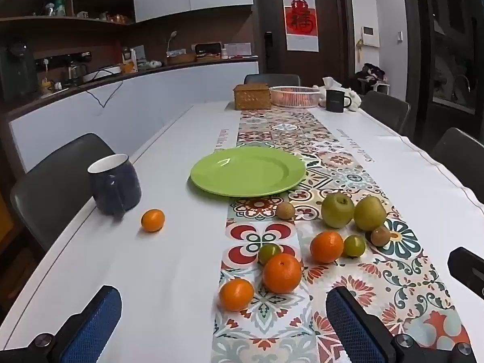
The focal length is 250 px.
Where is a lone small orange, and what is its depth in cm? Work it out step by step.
Position in the image: (152, 220)
Endpoints: (153, 208), (153, 233)
Span in the image = 233 - 208 = 25 px
Physical span ≈ 3.6 cm
Depth = focal length × physical span / span in the image = 250 × 3.6 / 25 = 36.0 cm
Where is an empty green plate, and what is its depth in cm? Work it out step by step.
Position in the image: (248, 170)
Endpoints: (189, 176), (305, 167)
Span in the image = √((305 - 189)² + (176 - 167)²) = 116 px
Physical span ≈ 22.0 cm
Depth = focal length × physical span / span in the image = 250 × 22.0 / 116 = 47.4 cm
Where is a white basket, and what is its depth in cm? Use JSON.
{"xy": [295, 96], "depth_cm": 98.3}
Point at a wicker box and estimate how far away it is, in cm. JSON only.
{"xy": [251, 96], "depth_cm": 97.5}
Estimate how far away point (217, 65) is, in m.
1.796
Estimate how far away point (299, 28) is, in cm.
185.2
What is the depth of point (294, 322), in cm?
22.3
